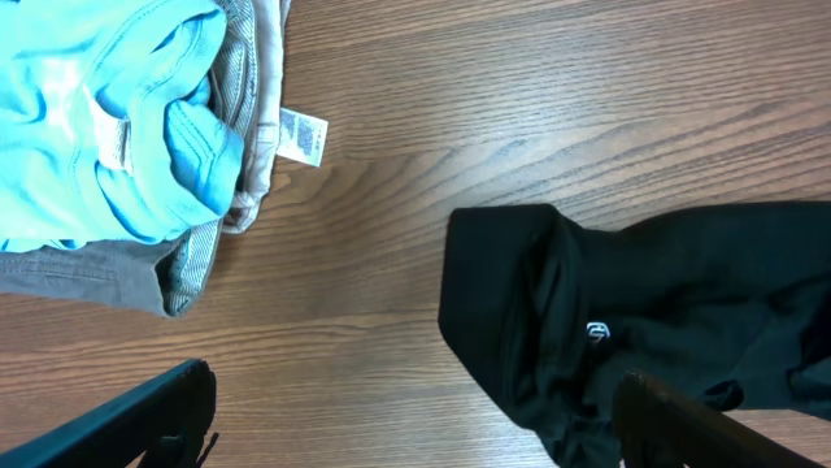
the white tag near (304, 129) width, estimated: 34 millimetres
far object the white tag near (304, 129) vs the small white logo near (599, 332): the white tag
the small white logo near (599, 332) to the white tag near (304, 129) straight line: 257 millimetres
